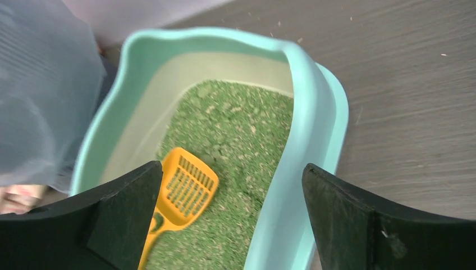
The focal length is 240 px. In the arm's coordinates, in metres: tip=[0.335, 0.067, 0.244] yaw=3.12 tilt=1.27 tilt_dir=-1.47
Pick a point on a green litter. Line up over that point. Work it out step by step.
Green litter: pixel (230, 125)
Where the gripper would land: (291, 203)
Error right in the image ≈ -0.088 m
Error up in the image ≈ 0.131 m
Image right, in the arm's axes = (cos(yaw), sin(yaw)) = (cos(3.12), sin(3.12)) = (-1.000, 0.022)
Image up, in the arm's axes = (-sin(yaw), cos(yaw)) = (-0.022, -1.000)
Move = error right × image right + error up × image up = -0.088 × (-1.000, 0.022) + 0.131 × (-0.022, -1.000) = (0.085, -0.133) m
New position = tip + move = (0.335, 0.067) + (0.085, -0.133) = (0.420, -0.066) m
Length of the move = √(0.085² + (-0.133)²) = 0.158 m
Already lined up (within 0.02 m)? 0.158 ≥ 0.02, so no
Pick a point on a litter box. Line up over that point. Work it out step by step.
Litter box: pixel (172, 59)
Where the gripper would land: (291, 203)
Error right in the image ≈ -0.162 m
Error up in the image ≈ 0.235 m
Image right, in the arm's axes = (cos(yaw), sin(yaw)) = (cos(3.12), sin(3.12)) = (-1.000, 0.022)
Image up, in the arm's axes = (-sin(yaw), cos(yaw)) = (-0.022, -1.000)
Move = error right × image right + error up × image up = -0.162 × (-1.000, 0.022) + 0.235 × (-0.022, -1.000) = (0.157, -0.239) m
New position = tip + move = (0.335, 0.067) + (0.157, -0.239) = (0.492, -0.172) m
Length of the move = √(0.157² + (-0.239)²) = 0.286 m
Already lined up (within 0.02 m)? 0.286 ≥ 0.02, so no
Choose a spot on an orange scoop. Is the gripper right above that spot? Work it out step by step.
Orange scoop: pixel (189, 185)
Where the gripper would land: (291, 203)
Error right in the image ≈ -0.161 m
Error up in the image ≈ 0.036 m
Image right, in the arm's axes = (cos(yaw), sin(yaw)) = (cos(3.12), sin(3.12)) = (-1.000, 0.022)
Image up, in the arm's axes = (-sin(yaw), cos(yaw)) = (-0.022, -1.000)
Move = error right × image right + error up × image up = -0.161 × (-1.000, 0.022) + 0.036 × (-0.022, -1.000) = (0.160, -0.040) m
New position = tip + move = (0.335, 0.067) + (0.160, -0.040) = (0.495, 0.027) m
Length of the move = √(0.160² + (-0.040)²) = 0.165 m
Lined up (within 0.02 m)? 0.165 ≥ 0.02, so no
